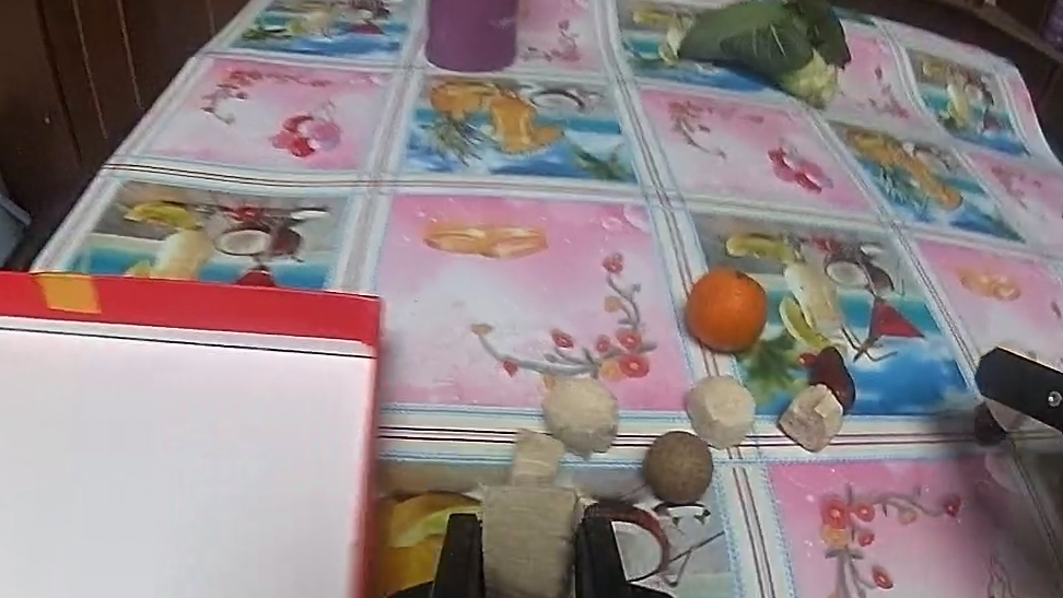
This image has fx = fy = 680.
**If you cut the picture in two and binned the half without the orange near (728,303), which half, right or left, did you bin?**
left

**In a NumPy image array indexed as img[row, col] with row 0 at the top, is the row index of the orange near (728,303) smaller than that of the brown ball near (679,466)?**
yes

